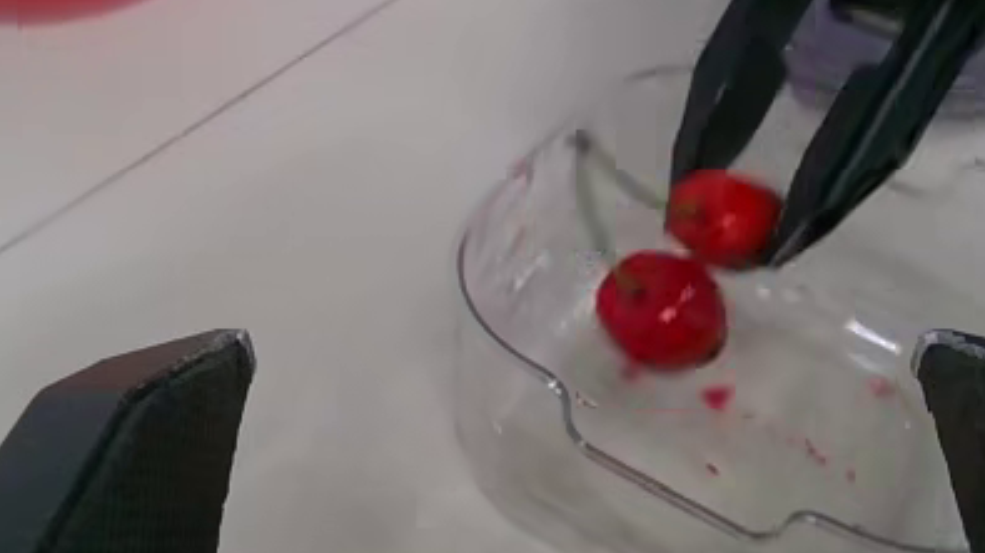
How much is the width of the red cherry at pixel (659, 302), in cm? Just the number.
2.9
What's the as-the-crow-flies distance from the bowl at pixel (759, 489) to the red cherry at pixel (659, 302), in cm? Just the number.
9.4
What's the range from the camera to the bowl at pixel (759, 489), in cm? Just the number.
28.6
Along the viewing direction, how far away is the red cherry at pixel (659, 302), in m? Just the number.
0.221
